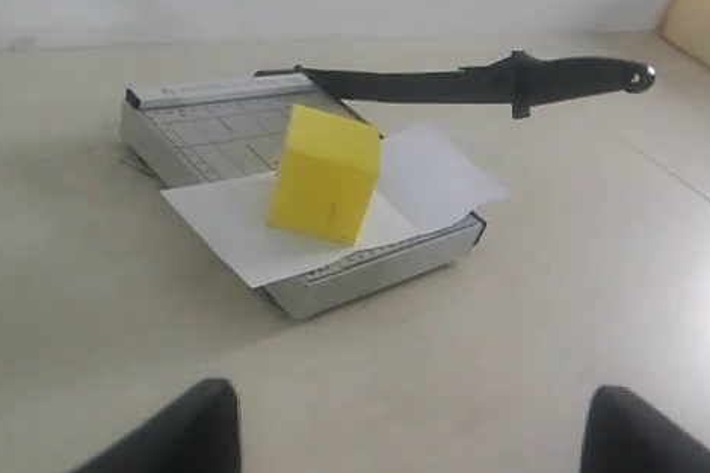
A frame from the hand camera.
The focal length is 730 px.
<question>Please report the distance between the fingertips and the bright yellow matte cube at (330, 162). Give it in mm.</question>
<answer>344 millimetres</answer>
